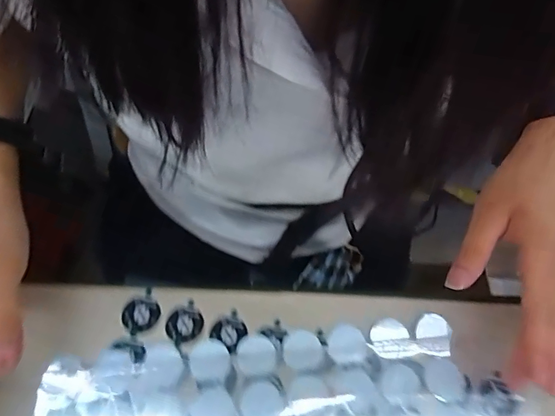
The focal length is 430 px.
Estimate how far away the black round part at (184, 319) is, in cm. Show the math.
Edge pixels: (166, 334), (201, 314)
True span ≈ 2.6 cm
Span in pixels = sqrt((201 - 166)^2 + (334 - 314)^2) = 40 px
Depth = focal length * true span / span in pixels = 430 * 2.6 / 40 = 27.9 cm
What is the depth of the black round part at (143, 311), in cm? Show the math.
Edge pixels: (123, 327), (157, 301)
True span ≈ 2.7 cm
Span in pixels = sqrt((157 - 123)^2 + (327 - 301)^2) = 43 px
Depth = focal length * true span / span in pixels = 430 * 2.7 / 43 = 27.0 cm
